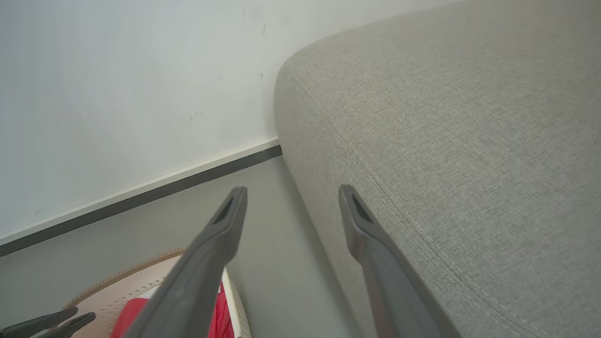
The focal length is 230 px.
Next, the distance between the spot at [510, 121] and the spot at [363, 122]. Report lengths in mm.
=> 121mm
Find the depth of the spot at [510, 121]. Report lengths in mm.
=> 178mm
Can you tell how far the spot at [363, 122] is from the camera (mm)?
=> 243mm
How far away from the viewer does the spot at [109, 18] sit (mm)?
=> 388mm
